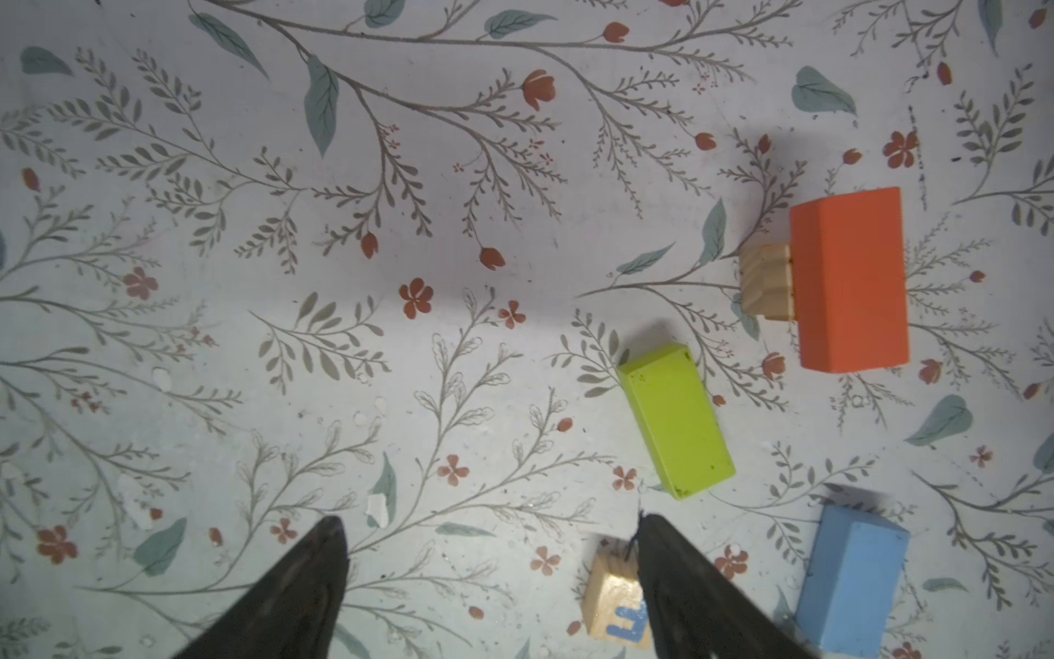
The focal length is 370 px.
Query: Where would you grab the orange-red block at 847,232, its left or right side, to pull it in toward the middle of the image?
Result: left
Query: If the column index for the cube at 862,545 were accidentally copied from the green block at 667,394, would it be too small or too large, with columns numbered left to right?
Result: too small
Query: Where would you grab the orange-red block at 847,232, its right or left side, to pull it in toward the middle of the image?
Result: left
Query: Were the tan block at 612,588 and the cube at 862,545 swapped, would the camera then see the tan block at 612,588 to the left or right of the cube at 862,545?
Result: right
